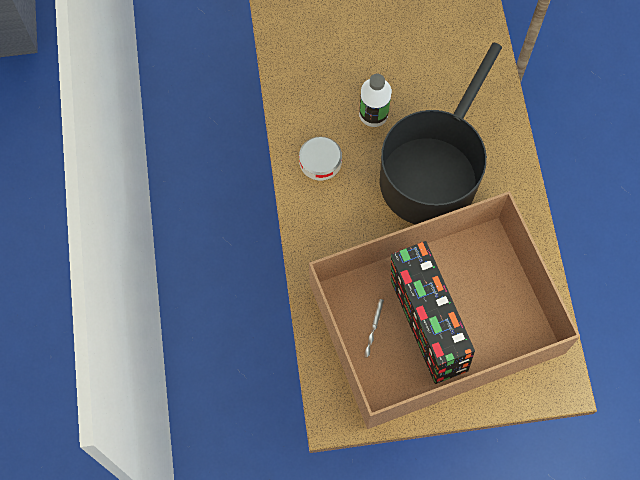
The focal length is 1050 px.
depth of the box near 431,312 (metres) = 1.8
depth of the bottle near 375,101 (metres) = 2.0
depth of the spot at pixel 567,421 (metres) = 2.6
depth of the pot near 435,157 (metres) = 2.1
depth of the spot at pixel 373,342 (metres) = 2.0
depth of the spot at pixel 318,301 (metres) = 2.0
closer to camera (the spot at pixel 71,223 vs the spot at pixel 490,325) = spot at pixel 71,223
